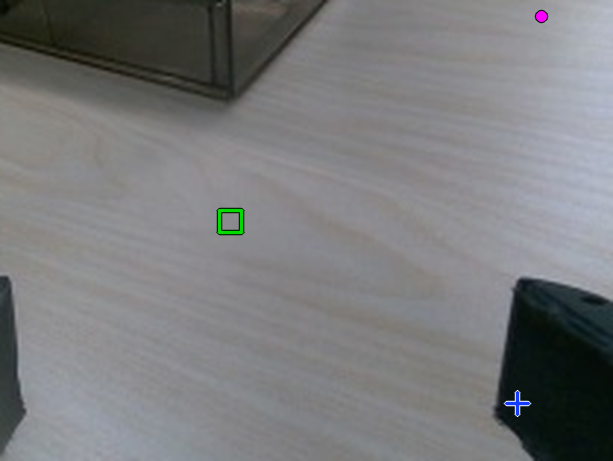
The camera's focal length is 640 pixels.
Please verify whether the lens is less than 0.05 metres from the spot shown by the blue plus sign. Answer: no
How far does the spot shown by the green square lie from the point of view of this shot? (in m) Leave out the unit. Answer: 0.179
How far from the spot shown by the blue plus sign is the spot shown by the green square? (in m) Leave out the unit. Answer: 0.101
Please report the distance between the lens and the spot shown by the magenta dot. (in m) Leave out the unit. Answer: 0.275
